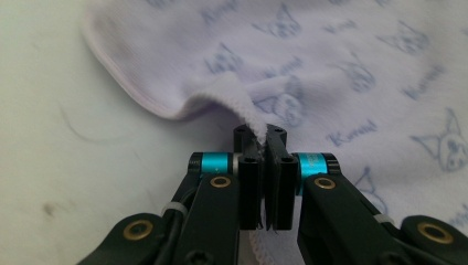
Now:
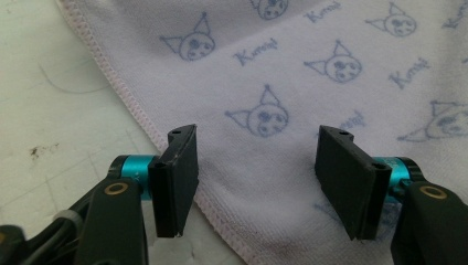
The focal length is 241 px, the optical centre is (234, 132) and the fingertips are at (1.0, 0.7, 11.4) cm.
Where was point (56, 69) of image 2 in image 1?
[77, 113]
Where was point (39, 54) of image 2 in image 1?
[61, 94]
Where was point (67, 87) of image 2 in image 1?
[86, 134]
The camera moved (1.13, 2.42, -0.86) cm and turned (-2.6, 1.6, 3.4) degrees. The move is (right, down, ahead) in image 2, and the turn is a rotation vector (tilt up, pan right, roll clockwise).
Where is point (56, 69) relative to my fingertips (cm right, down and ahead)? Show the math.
Match in image 1: (77, 113)
Lens distortion: small
Without the rotation = (77, 113) rotated by (2.6, -1.6, -3.4) degrees = (65, 111)
Disparity in y = 111 - 69 = 42 px
Pixels from centre = 111 - 132 = -21 px
Depth = (focal length * move down - pixels from centre * move ahead) / disparity = (241 * 2.42 - (-21) * (-0.86)) / 42 = (583.22 - 18.06) / 42 = 565.16 / 42 = 13.5 cm
Right of the camera = (x - centre x) * depth / focal length = (56 - 234) * 13.5 / 241 = -10.0 cm
Down from the camera = (y - centre y) * depth / focal length = (69 - 132) * 13.5 / 241 = -3.5 cm
Offset = (right, down, depth) - fingertips = (-10.0, -3.5, 13.5) - (1.0, 0.7, 11.4) = (-11.0, -4.2, 2.1) cm
If I closed now, would that point be between the fingertips? no
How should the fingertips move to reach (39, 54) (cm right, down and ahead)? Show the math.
Match in image 1: (61, 94)
Lens distortion: small
Without the rotation = (61, 94) rotated by (2.6, -1.6, -3.4) degrees = (47, 93)
Disparity in y = 93 - 54 = 39 px
Pixels from centre = 93 - 132 = -39 px
Depth = (focal length * move down - pixels from centre * move ahead) / disparity = (241 * 2.42 - (-39) * (-0.86)) / 39 = (583.22 - 33.54) / 39 = 549.68 / 39 = 14.1 cm
Right of the camera ≈ -11.6 cm
Down from the camera ≈ -4.6 cm
Offset = (right, down, depth) - fingertips = (-11.6, -4.6, 14.1) - (1.0, 0.7, 11.4) = (-12.6, -5.3, 2.7) cm
If I closed now, would that point be between the fingertips? no
